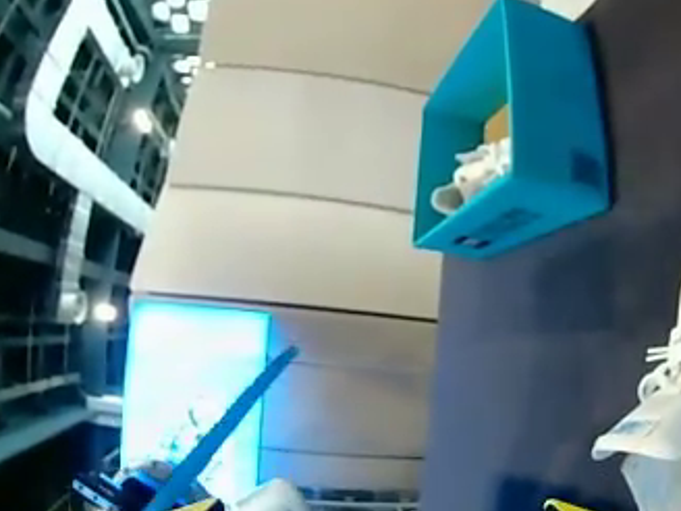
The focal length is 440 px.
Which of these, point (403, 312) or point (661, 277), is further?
point (403, 312)

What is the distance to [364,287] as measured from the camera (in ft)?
6.961

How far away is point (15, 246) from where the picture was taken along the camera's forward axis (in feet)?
14.019

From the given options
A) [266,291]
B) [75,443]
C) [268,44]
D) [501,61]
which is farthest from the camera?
[75,443]

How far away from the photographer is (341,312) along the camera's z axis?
2.035 metres

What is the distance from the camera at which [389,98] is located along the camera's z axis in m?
2.563

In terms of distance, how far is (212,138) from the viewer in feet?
7.772

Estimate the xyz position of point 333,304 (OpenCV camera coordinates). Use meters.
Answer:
(-0.034, 0.228, 2.050)

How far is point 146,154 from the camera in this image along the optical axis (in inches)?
242.57

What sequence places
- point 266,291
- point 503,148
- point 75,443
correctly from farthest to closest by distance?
point 75,443, point 266,291, point 503,148

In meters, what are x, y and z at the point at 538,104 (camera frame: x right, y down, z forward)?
(0.222, -0.187, 0.455)

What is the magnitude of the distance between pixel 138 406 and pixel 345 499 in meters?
1.141

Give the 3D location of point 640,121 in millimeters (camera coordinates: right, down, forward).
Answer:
(333, -175, 403)

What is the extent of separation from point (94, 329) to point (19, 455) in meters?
2.302

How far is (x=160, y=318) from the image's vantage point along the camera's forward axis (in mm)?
1816

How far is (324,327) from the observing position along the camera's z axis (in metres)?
2.011

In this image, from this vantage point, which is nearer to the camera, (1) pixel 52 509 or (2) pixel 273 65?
(2) pixel 273 65

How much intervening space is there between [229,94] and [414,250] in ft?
4.660

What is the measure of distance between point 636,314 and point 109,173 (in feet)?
19.614

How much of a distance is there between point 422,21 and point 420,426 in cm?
231.5

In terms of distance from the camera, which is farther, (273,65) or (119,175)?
(119,175)

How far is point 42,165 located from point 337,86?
4.151 m

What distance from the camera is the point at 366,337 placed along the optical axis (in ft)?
6.672
